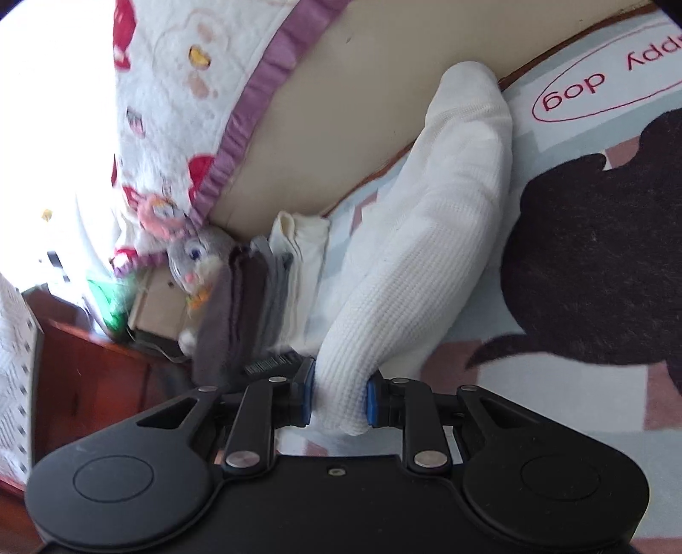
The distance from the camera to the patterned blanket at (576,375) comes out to 150 mm.
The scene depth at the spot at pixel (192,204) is 677 mm.
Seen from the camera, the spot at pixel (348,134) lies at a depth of 439 mm.
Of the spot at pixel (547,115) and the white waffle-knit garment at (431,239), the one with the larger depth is the spot at pixel (547,115).
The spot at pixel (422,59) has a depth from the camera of 292 mm.
